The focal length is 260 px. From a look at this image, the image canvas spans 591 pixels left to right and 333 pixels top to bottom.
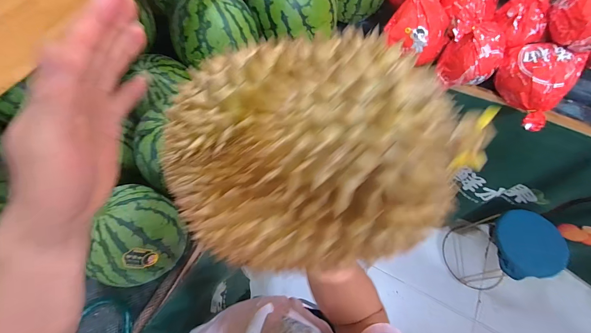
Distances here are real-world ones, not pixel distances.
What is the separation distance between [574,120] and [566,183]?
0.41 meters

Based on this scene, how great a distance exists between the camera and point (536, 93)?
80.7 cm

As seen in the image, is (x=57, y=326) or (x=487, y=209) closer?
(x=57, y=326)

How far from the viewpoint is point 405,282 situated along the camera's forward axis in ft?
5.05

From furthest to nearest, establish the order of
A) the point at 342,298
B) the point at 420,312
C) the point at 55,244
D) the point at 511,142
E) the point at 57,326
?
the point at 420,312, the point at 511,142, the point at 342,298, the point at 57,326, the point at 55,244

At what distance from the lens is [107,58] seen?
0.20m

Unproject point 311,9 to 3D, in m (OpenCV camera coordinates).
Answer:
(0.046, -0.435, 0.730)

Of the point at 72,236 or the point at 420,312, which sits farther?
the point at 420,312

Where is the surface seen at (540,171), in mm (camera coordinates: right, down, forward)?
(1091, 23, 1172)

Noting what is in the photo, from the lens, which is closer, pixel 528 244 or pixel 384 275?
pixel 528 244

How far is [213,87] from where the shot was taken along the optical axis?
18.7cm

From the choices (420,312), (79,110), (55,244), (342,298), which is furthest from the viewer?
(420,312)

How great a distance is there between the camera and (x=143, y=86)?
0.26 metres

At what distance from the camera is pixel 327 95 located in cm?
13.3

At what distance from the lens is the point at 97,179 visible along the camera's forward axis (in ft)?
0.65

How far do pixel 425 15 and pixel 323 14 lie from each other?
327 mm

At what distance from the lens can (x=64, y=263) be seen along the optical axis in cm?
21.9

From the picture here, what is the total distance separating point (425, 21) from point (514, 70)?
323 millimetres

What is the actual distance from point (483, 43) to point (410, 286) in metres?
1.30

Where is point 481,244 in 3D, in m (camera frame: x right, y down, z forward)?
(1.165, 0.491, 1.649)

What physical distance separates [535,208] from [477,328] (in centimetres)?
72.7

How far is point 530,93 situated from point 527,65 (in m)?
0.08

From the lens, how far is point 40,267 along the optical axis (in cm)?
19.9
